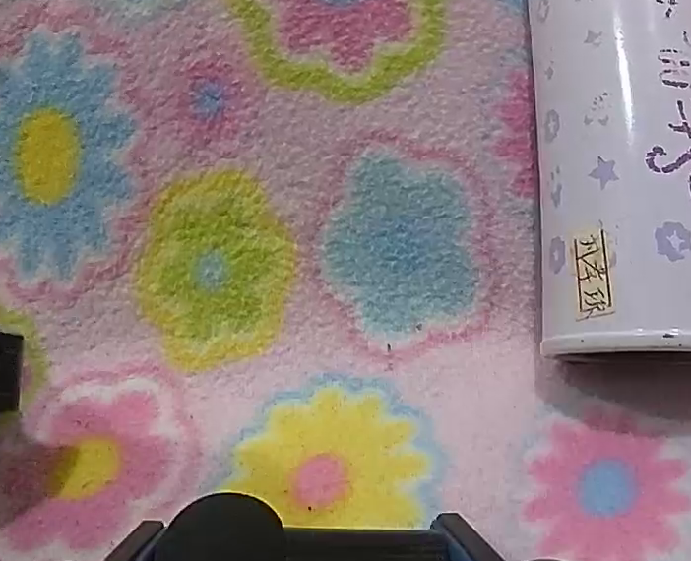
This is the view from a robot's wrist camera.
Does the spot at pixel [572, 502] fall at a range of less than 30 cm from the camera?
Yep.

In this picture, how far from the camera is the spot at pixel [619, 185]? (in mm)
Roughly 159 mm from the viewpoint.

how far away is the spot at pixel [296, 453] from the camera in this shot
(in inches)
That's 7.2 in.

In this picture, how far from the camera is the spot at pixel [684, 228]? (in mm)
The camera is 151 mm from the spot at pixel [684, 228].

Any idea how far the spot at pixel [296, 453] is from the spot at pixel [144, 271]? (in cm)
Estimated: 7.5 cm.

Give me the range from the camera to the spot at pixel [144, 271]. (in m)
Somewhere near 0.216 m.

